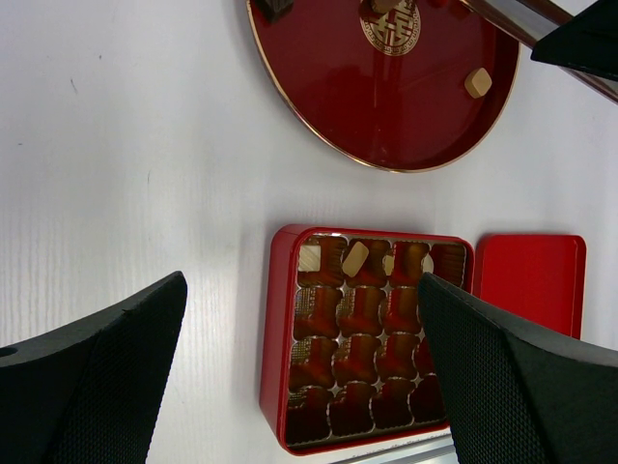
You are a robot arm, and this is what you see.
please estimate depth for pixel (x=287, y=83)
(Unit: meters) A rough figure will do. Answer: about 0.33 meters
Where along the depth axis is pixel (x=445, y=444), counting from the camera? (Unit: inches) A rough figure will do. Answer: about 17 inches
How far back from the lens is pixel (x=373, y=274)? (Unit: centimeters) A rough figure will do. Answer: about 36 centimeters
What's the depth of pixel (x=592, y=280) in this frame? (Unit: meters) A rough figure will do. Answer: about 0.52 meters
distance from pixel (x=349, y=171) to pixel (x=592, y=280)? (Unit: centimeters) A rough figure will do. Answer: about 40 centimeters
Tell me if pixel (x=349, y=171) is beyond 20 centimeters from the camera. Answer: yes
